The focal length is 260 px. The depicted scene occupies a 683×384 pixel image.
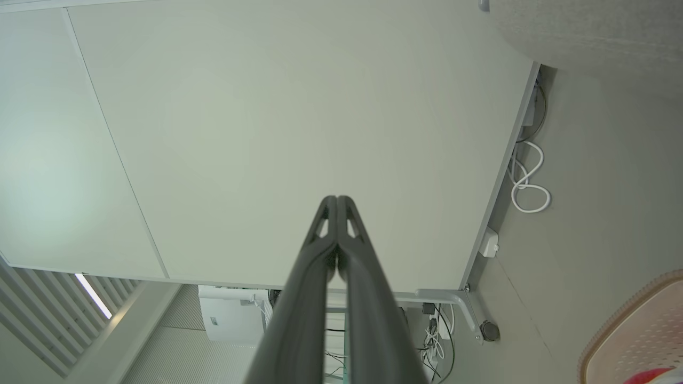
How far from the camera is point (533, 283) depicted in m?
0.709

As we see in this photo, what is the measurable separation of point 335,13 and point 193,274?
1036 millimetres

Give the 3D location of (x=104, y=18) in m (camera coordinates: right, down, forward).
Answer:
(-0.558, -0.410, 0.586)

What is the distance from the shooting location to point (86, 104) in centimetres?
69.2

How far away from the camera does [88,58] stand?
0.629m

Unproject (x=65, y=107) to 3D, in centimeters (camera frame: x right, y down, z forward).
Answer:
(-77.5, -23.7, 70.0)

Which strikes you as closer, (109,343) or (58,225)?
(58,225)

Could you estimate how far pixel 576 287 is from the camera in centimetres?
56.5

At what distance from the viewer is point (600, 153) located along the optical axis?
0.518 metres

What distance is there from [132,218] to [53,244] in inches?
17.21

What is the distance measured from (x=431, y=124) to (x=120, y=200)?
3.339ft

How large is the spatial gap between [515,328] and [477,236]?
293 millimetres

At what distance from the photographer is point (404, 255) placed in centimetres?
93.7

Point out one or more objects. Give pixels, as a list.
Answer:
- basket [634,331]

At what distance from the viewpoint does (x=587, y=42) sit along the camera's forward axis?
0.199 metres

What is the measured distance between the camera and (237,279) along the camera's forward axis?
103.7 centimetres

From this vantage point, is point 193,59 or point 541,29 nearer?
point 541,29

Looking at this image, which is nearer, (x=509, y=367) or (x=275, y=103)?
(x=275, y=103)
